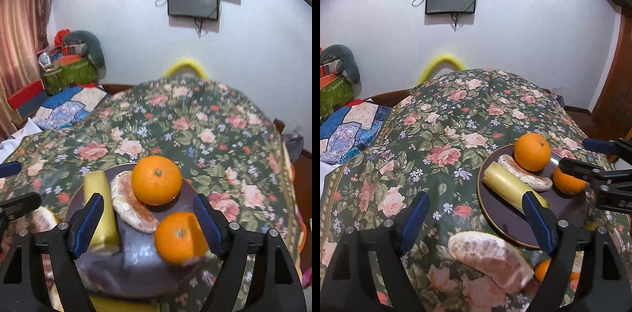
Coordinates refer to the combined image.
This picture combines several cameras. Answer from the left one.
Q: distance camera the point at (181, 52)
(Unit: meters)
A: About 1.038 meters.
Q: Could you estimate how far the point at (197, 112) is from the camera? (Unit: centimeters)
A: About 38.5 centimeters.
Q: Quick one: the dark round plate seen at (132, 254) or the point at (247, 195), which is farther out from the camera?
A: The point at (247, 195).
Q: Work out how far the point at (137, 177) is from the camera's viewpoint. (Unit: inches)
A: About 7.2 inches.
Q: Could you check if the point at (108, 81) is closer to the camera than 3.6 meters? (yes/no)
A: Yes.
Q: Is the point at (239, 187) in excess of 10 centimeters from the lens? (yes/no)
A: Yes.
